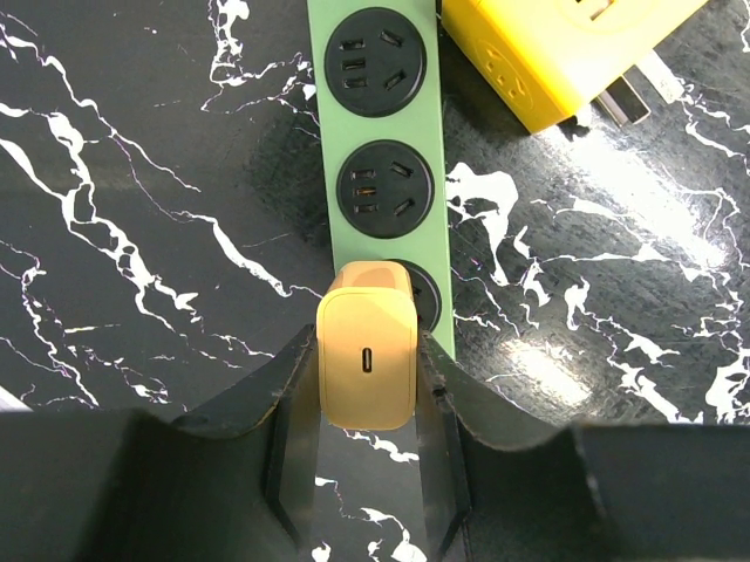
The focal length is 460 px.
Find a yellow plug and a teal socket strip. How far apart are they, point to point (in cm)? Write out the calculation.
Yellow plug: at (368, 333), depth ≈ 12.5 cm
Teal socket strip: at (415, 125), depth ≈ 16.4 cm
Offset in the image plane ≈ 7.2 cm
Depth offset = 16.4 − 12.5 = 3.9 cm
Distance = √(offset in the image plane² + depth offset²) = √(7.2² + 3.9²) = 8.2 cm
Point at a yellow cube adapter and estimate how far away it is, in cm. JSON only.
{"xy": [547, 55], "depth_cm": 12.8}
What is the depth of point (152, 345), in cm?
23.0
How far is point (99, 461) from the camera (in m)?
0.033
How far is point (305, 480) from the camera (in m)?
0.109
